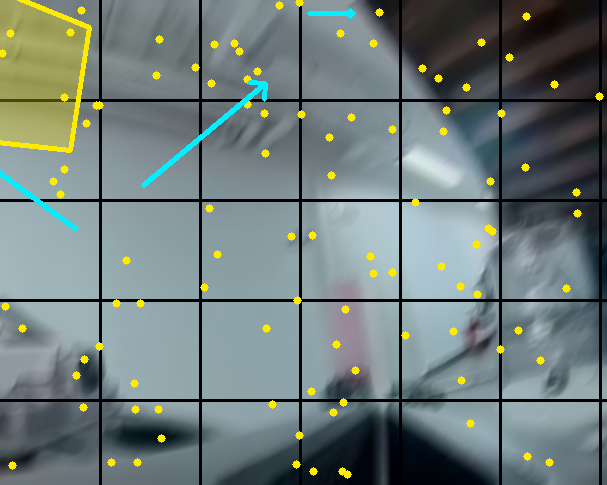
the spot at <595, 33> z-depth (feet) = 3.0
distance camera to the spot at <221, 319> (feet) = 6.5
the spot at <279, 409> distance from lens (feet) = 6.5
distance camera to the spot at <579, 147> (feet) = 4.7
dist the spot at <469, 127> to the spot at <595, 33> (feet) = 3.1
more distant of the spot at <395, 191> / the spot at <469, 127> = spot at <395, 191>
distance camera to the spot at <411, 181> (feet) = 12.4
